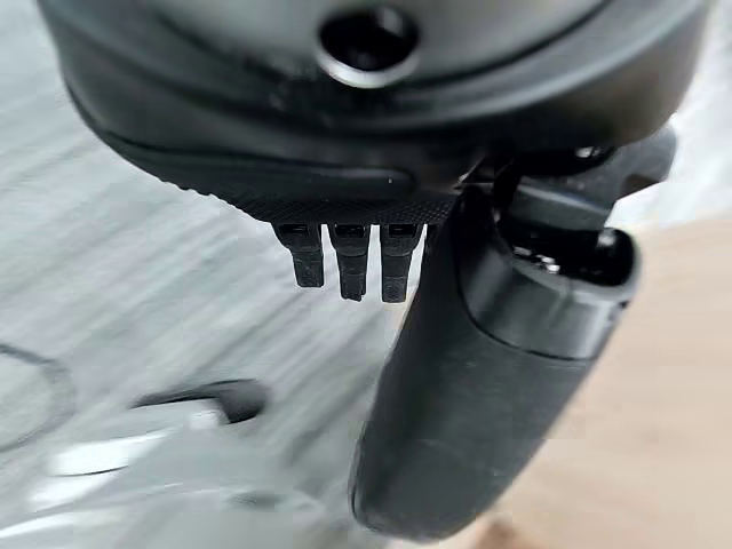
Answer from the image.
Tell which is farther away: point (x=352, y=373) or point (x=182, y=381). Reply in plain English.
Point (x=352, y=373).
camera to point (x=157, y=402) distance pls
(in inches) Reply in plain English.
Roughly 21.3 inches.
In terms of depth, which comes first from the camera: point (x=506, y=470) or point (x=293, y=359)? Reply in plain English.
The nearer one is point (x=506, y=470).
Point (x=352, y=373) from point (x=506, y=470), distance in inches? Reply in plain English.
Looks like 23.8 inches.
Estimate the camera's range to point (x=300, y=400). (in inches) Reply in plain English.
Around 24.1 inches.
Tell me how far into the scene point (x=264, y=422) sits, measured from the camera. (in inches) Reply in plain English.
Its depth is about 23.0 inches.
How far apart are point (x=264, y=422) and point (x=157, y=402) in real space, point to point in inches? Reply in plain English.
The distance is about 6.6 inches.
